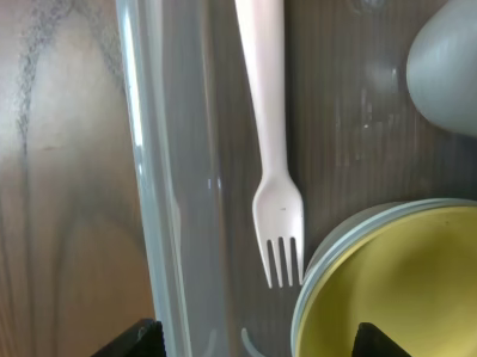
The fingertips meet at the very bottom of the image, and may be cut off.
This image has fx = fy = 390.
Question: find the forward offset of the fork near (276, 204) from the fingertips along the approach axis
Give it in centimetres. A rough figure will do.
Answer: About 11 centimetres.

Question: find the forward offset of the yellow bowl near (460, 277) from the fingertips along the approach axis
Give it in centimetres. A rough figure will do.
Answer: About 9 centimetres.

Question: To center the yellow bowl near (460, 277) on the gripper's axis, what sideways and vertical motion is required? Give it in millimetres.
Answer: 106 millimetres to the right, 42 millimetres down.

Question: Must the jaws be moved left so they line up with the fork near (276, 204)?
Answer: No.

